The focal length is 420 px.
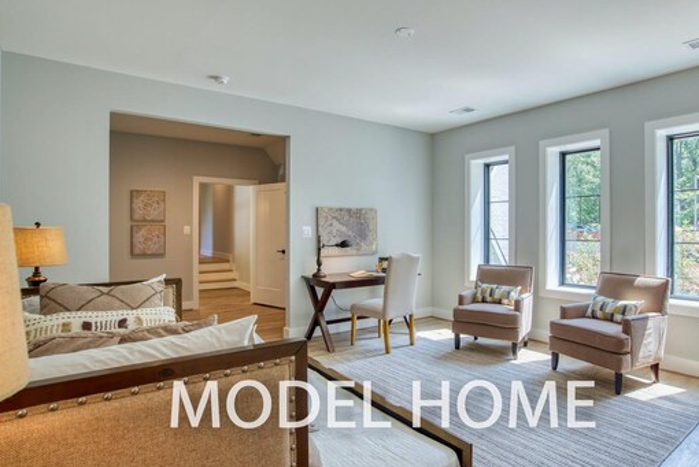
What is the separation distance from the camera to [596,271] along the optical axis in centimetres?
423

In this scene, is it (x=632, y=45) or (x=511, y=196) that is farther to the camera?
(x=511, y=196)

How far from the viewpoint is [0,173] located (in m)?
3.42

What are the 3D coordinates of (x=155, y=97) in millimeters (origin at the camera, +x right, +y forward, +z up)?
(-1770, 4009, 1252)

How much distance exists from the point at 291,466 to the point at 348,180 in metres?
4.26

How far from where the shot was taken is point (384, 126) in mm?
5529

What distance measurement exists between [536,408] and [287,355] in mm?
2414

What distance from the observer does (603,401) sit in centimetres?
293

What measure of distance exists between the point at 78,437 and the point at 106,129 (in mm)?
3565

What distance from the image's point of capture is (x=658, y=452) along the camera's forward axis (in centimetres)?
227

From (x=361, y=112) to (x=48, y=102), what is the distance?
9.74 feet

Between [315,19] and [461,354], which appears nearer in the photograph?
[315,19]

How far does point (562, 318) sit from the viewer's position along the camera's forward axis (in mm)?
3619

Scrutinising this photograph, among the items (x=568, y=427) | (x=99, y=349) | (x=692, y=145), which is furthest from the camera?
(x=692, y=145)

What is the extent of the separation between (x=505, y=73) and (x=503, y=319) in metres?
2.25

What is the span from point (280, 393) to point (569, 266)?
167 inches

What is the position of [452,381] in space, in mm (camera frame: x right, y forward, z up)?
(851, 3407, -1205)

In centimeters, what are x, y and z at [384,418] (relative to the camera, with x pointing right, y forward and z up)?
(15, 181, -79)

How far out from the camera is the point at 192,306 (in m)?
6.62

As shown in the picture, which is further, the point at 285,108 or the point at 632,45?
the point at 285,108

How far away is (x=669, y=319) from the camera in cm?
353

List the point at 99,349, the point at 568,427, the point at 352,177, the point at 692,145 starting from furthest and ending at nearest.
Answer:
the point at 352,177 > the point at 692,145 > the point at 568,427 > the point at 99,349

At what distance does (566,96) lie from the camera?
4.16 metres
